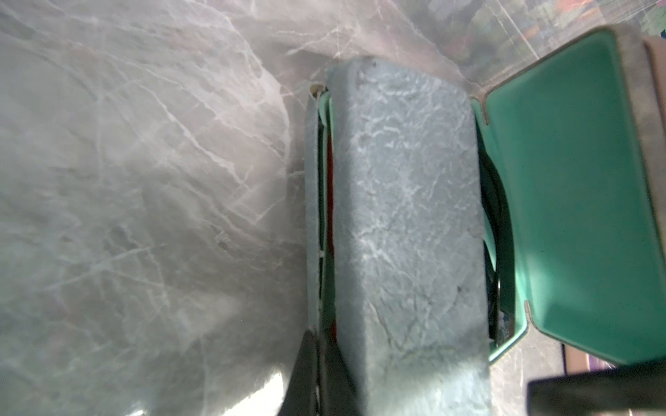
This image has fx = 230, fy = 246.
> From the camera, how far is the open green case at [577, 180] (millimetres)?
Estimated at 121 mm.
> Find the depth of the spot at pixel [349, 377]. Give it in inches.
It's about 2.8 in away.
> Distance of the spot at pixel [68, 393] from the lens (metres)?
It's 0.082 m away.
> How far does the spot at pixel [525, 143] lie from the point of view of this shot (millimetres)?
Somewhere near 139 mm.
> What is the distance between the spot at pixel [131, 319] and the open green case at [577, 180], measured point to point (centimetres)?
Somewhere around 21.6 cm.
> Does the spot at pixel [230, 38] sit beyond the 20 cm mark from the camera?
No.
